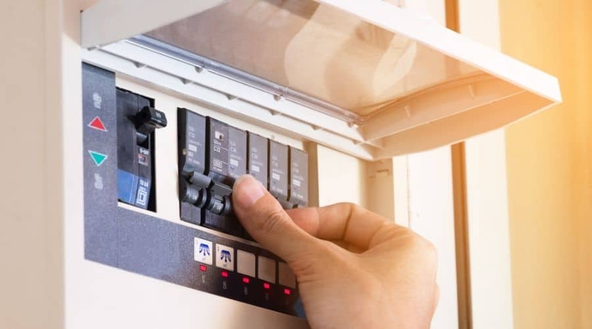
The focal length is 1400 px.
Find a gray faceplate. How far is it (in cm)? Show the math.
Position in the image: (144, 229)
Opposite edges: (83, 64), (302, 316)
Apparent size = √((302 - 83)² + (316 - 64)²) = 334 px
Actual size ≈ 18.7 cm
Depth = focal length × actual size / apparent size = 1400 × 18.7 / 334 = 78.4 cm
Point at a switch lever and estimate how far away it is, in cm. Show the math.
Position in the image: (148, 122)
Opposite edges: (137, 138), (158, 110)
Apparent size = √((158 - 137)² + (138 - 110)²) = 35 px
Actual size ≈ 2.0 cm
Depth = focal length × actual size / apparent size = 1400 × 2.0 / 35 = 80.0 cm
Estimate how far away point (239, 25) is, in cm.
81.3
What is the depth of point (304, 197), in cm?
93.0
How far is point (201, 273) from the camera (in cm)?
82.2
